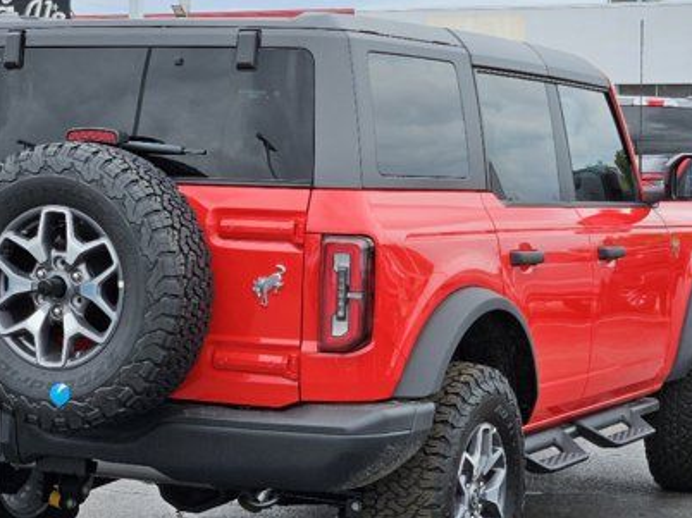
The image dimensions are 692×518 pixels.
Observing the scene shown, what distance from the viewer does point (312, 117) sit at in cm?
542

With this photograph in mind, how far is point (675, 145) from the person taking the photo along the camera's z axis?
17437 mm

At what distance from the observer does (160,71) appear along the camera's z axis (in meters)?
5.66

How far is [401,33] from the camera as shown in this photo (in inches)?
231

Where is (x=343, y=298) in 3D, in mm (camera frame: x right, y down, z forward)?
(-8, 116, 5254)

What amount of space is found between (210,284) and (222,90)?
25.7 inches

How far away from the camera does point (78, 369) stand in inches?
204

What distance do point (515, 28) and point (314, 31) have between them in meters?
45.7

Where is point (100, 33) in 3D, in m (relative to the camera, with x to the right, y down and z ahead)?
(-0.79, -0.73, 5.79)

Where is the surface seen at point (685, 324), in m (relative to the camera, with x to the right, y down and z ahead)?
(1.48, 0.29, 7.85)

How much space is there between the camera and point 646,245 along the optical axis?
748 centimetres

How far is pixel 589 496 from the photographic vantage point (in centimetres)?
811

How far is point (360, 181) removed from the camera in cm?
536

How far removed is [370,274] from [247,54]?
81 centimetres

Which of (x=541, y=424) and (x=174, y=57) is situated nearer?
(x=174, y=57)

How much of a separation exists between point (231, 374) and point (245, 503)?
0.62 m

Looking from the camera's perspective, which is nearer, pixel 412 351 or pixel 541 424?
pixel 412 351

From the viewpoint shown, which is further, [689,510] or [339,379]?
[689,510]

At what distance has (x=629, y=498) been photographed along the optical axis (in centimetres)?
809

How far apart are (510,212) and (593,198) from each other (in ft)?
3.43

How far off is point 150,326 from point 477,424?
122 centimetres
